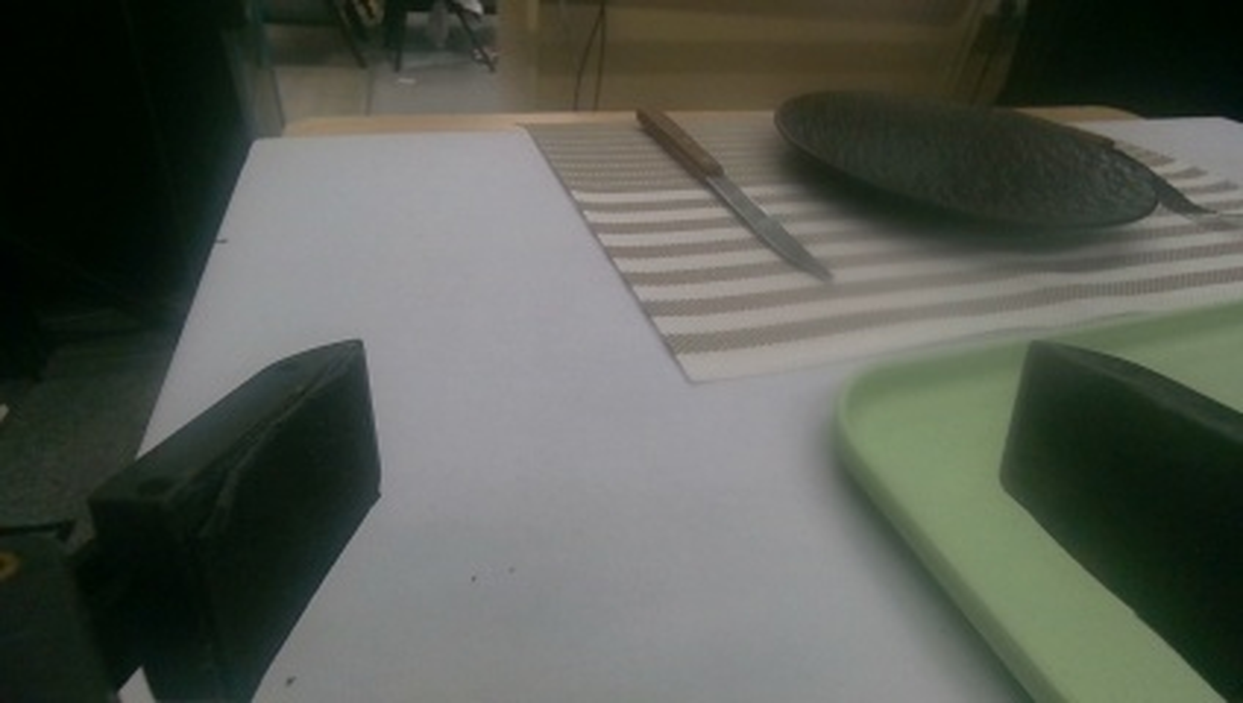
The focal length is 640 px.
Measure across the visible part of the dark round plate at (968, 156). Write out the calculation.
Actual size: about 20.4 cm
Edges: (778, 129), (1163, 193)
Size in pixels = sqrt((1163 - 778)^2 + (193 - 129)^2) = 390 px
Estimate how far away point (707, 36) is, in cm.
151.6
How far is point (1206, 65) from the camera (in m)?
1.05
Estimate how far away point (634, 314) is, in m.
0.24
